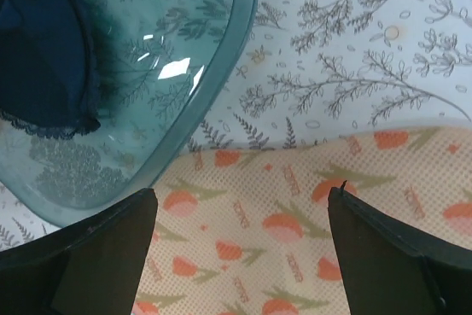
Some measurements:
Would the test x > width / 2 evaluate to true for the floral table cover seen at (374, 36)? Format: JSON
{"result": "yes"}
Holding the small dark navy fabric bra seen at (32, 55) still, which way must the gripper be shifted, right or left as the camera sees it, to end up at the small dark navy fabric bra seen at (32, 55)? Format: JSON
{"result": "left"}
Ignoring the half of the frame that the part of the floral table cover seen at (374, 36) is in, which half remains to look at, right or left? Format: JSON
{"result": "left"}
